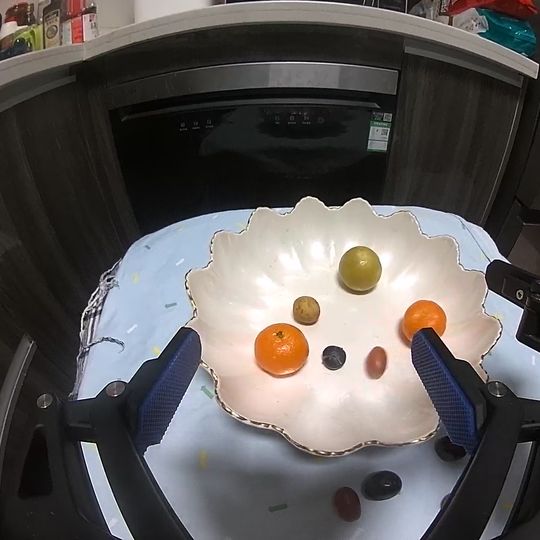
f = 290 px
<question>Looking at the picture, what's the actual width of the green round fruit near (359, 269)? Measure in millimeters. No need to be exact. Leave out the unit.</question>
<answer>47</answer>
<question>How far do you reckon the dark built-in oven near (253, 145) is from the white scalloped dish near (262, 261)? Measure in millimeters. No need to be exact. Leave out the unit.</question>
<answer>311</answer>
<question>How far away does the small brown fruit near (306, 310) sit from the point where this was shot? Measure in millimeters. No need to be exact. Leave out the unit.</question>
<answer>266</answer>
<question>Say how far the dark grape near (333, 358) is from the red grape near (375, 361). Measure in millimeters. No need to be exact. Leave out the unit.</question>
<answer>37</answer>
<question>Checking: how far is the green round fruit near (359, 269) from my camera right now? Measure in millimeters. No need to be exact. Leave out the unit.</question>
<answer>291</answer>
